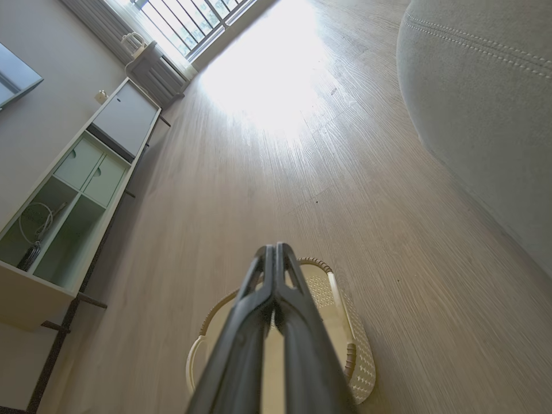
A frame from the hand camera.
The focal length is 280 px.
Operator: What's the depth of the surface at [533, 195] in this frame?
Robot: Its depth is about 242 millimetres.
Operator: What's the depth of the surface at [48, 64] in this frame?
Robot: Its depth is about 2183 millimetres.
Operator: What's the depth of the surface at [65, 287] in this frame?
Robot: Its depth is about 1177 millimetres.
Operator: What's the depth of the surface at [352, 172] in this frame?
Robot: Its depth is about 778 millimetres.
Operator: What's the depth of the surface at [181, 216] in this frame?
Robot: Its depth is about 1319 millimetres.
